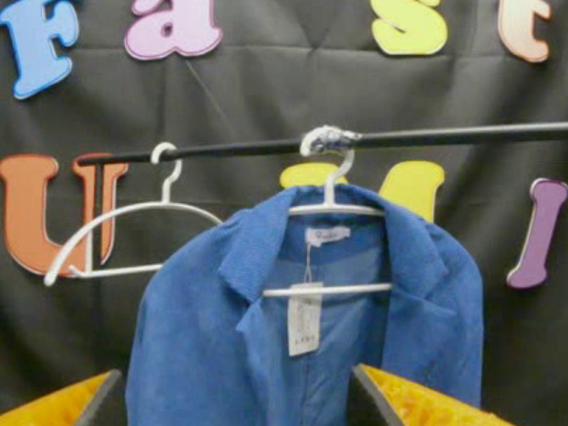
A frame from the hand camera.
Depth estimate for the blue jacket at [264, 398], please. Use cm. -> 39.0
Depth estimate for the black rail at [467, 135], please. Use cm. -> 37.4
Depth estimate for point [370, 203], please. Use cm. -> 45.3
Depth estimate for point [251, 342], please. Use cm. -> 38.5
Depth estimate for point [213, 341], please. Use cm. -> 40.8
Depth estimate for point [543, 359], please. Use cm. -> 86.5
